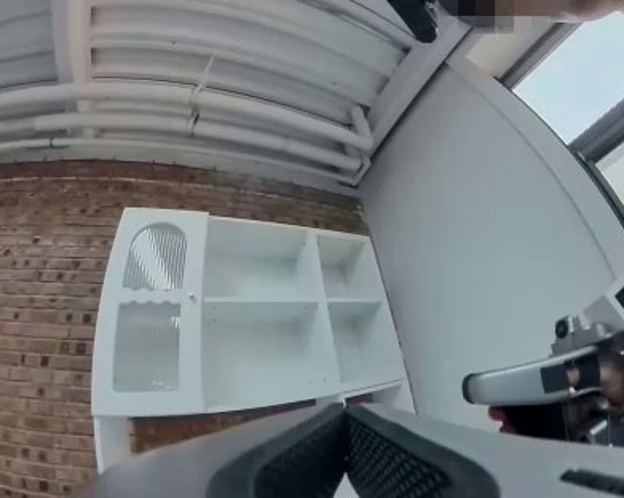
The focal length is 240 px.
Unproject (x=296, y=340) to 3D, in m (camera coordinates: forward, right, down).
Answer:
(0.969, -0.074, 0.384)

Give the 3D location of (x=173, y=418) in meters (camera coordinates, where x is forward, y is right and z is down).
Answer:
(0.691, -0.527, 0.586)

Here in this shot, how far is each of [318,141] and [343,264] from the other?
867 mm

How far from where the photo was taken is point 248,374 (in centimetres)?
82.5

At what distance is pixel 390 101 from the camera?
140.3 centimetres

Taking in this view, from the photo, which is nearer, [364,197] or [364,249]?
[364,249]

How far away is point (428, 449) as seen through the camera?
0.049m

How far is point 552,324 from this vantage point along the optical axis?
1.795 feet

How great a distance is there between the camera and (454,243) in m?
0.999

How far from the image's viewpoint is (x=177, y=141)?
124.6cm

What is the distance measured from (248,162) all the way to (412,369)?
1529 mm

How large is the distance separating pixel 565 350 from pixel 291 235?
0.956 metres

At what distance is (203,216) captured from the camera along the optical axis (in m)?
0.844

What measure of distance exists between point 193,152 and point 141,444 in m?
1.388

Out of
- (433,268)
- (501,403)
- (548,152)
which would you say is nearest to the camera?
(501,403)

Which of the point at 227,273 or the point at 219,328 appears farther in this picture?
the point at 227,273

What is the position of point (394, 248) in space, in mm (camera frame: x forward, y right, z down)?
(1371, 486, -13)

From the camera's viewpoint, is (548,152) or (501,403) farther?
(548,152)

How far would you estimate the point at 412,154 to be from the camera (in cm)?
134.3

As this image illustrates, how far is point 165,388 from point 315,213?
1.259 meters

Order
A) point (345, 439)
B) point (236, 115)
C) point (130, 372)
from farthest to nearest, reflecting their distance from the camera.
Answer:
point (236, 115)
point (130, 372)
point (345, 439)

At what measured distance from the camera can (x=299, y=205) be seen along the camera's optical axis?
5.077ft

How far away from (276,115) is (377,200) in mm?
820
